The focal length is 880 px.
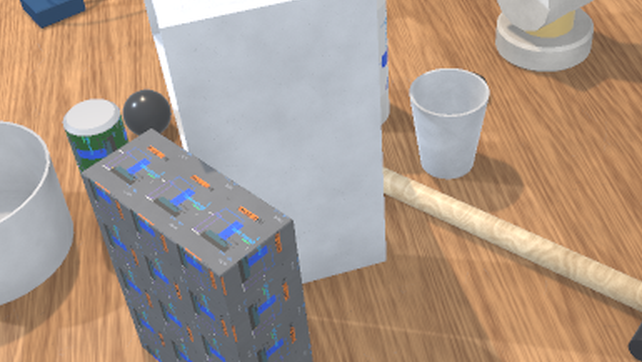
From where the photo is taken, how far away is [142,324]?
2.470 feet

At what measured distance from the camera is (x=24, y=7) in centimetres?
122.2

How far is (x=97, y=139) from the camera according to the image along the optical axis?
818 millimetres

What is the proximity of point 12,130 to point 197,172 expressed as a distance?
34.1 centimetres

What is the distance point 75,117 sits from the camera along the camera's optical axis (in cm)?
82.7

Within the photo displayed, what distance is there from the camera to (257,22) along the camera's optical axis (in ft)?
2.087

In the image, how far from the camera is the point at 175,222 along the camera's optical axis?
605 millimetres

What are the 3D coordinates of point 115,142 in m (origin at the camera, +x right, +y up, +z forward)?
(-0.191, 0.036, 0.833)

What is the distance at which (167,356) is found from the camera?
2.467 feet

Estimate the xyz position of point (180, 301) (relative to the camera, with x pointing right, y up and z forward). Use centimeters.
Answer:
(-10.2, -8.8, 64.8)

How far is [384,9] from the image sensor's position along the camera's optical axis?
35.75 inches

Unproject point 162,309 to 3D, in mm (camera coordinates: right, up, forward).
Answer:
(-123, -100, 690)

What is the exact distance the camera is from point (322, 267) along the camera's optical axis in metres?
0.827
